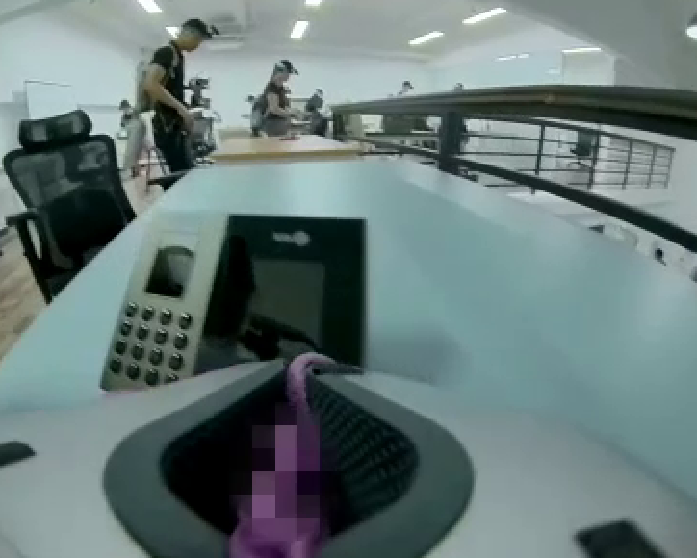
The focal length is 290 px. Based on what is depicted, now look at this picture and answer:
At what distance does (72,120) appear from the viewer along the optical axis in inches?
32.17

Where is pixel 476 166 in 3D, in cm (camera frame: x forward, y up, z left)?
(87.7, 34.6, -42.6)

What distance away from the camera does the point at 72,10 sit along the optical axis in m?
1.862

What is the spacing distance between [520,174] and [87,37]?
5963 mm

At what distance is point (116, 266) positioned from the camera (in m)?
0.292

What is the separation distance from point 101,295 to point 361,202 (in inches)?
18.39

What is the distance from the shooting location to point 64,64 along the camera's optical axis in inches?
84.57

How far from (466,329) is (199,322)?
210 mm

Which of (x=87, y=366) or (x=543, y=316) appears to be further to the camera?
(x=543, y=316)

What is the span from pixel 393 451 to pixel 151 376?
136 mm

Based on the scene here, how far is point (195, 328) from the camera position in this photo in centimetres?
15.1

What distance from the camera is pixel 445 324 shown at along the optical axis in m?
0.258

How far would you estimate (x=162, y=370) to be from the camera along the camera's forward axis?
0.142m

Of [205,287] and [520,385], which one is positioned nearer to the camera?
[205,287]

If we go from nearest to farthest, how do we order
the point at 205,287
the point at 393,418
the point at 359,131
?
the point at 393,418 < the point at 205,287 < the point at 359,131

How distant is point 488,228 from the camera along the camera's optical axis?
0.470 metres

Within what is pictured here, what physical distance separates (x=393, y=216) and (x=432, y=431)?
1.504ft

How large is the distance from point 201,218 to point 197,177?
0.688 metres

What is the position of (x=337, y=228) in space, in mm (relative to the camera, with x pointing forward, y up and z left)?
(174, 31, 6)

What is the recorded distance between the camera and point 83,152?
0.883 m

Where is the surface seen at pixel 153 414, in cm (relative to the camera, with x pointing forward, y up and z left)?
(6.5, -3.9, 4.9)

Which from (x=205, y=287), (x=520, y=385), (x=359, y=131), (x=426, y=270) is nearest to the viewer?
(x=205, y=287)

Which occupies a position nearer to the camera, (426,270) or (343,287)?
(343,287)
